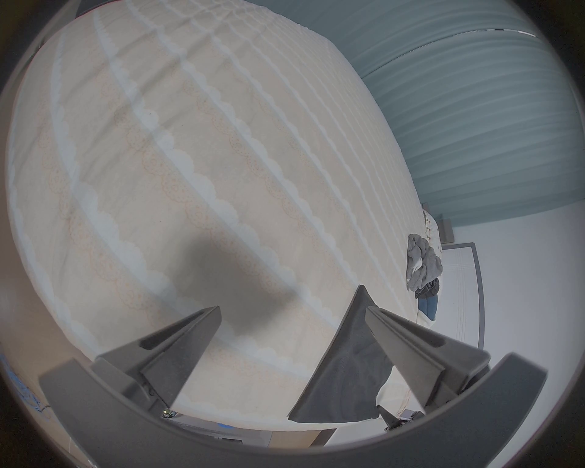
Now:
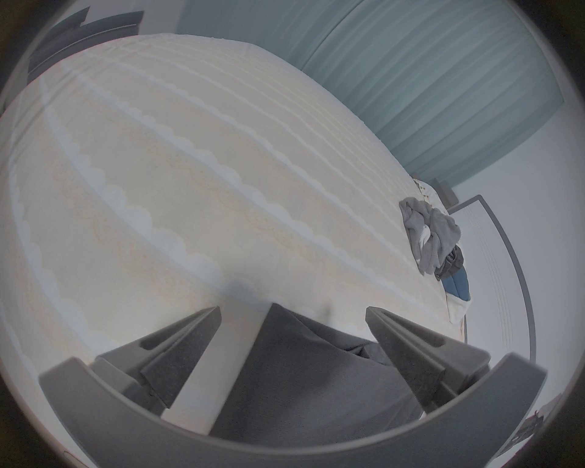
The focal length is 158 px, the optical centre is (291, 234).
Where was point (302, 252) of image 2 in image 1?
[369, 264]
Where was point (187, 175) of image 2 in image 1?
[341, 217]
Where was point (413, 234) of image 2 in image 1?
[411, 261]
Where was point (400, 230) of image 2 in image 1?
[403, 257]
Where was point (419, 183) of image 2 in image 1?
[426, 215]
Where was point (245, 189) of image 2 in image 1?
[357, 228]
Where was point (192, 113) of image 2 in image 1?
[334, 161]
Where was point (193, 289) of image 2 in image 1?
[344, 275]
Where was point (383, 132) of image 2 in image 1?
[412, 160]
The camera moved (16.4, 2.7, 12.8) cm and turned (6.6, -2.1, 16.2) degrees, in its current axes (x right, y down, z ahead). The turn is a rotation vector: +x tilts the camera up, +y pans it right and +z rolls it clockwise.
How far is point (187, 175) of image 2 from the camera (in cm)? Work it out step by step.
Same point in image 1: (341, 217)
Lens distortion: too large to triangulate
Estimated depth ~ 11.0 cm
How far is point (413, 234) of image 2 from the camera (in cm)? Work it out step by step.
Same point in image 1: (411, 261)
Lens distortion: too large to triangulate
Estimated depth ~ 32.4 cm
